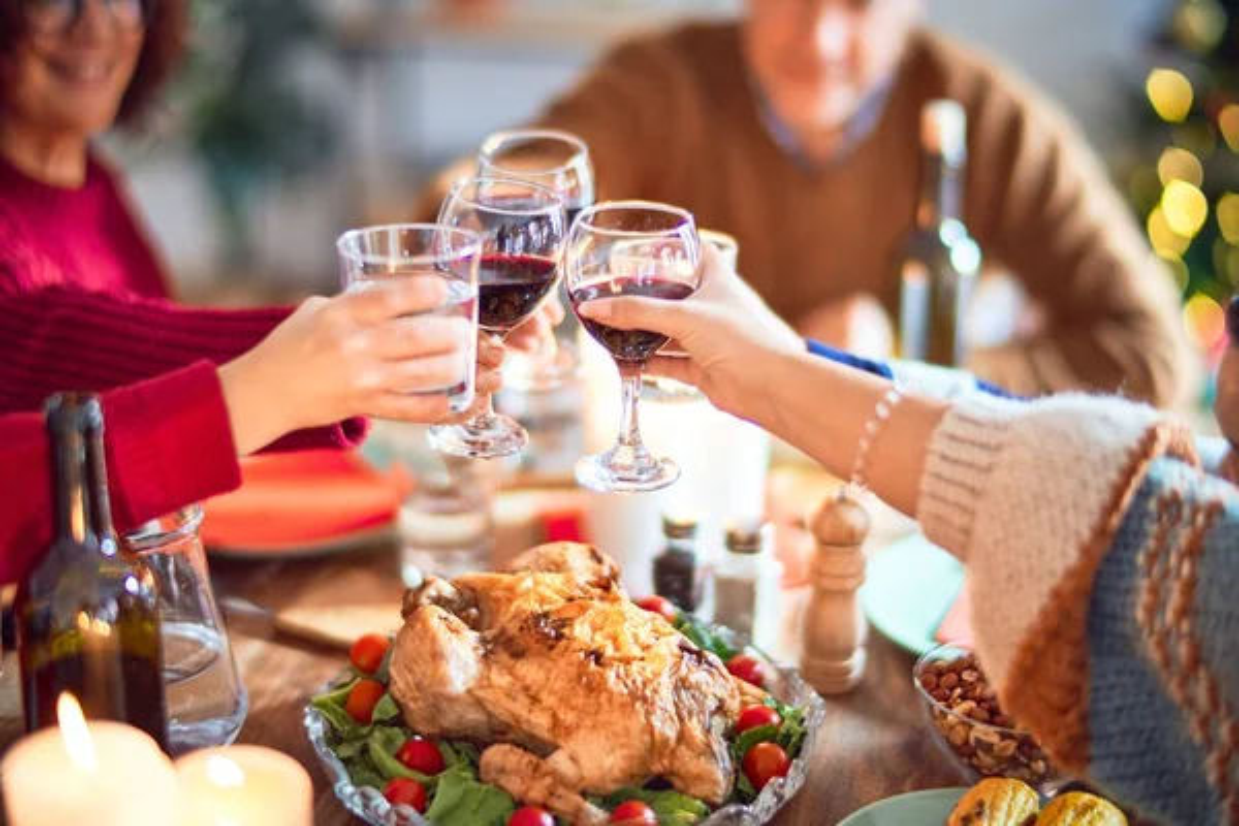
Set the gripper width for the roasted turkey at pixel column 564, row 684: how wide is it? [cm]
I'd estimate 16 centimeters.
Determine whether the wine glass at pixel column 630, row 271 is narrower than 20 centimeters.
Yes.
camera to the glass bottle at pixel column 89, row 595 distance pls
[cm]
Around 125 centimeters.
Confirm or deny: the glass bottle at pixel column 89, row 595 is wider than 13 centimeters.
No.
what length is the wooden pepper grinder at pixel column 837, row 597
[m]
Estimated 0.15 meters.
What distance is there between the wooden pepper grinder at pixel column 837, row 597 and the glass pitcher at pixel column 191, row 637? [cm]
Roughly 47 centimeters in a straight line.
